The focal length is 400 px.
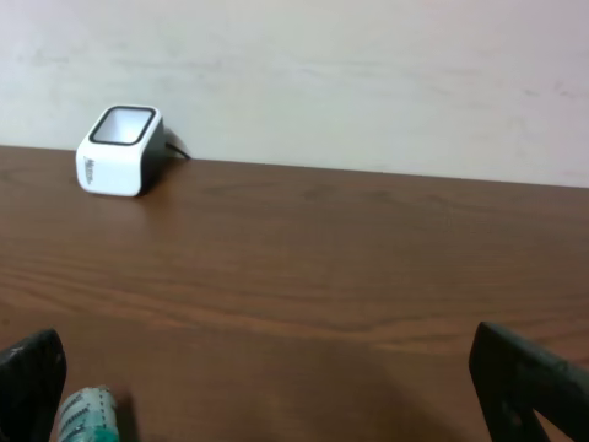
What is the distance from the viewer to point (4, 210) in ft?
1.46

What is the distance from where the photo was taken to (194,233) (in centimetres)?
43.0

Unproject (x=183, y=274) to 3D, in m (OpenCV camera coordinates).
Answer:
(-0.106, 0.051, 0.371)

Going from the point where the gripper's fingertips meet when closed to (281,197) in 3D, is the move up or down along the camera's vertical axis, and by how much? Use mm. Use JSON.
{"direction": "up", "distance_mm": 65}

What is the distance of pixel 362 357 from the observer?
0.30 m

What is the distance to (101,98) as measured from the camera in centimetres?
56.9

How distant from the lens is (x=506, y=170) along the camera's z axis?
0.59 metres

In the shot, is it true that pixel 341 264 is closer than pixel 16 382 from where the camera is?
No

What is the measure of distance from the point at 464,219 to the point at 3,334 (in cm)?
48.7

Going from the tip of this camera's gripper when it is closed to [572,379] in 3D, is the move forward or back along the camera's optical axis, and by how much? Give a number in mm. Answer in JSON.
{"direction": "back", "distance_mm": 23}

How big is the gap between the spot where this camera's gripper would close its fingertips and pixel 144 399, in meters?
0.20

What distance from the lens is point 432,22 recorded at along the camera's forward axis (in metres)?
0.50

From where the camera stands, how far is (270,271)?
1.259 ft

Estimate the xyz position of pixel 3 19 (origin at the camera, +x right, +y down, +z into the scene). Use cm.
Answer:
(-40.9, -28.4, 52.0)

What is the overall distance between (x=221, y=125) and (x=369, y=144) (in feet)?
0.71

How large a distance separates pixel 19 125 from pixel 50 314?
1.430ft

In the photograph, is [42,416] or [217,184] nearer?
[42,416]

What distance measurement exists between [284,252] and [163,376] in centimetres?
17.7

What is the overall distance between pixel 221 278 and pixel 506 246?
0.31m

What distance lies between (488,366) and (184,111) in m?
0.56

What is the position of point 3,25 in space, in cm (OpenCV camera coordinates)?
(-41.2, -27.7, 52.5)

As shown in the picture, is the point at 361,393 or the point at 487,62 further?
the point at 487,62

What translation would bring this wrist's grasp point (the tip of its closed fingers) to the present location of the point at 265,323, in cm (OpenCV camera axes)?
(-1.6, 4.9, 23.0)

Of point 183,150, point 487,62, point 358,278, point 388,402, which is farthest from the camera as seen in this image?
point 183,150

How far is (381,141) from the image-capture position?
580mm

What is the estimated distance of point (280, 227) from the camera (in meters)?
0.45

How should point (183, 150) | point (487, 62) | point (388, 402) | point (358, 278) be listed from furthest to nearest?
1. point (183, 150)
2. point (487, 62)
3. point (358, 278)
4. point (388, 402)
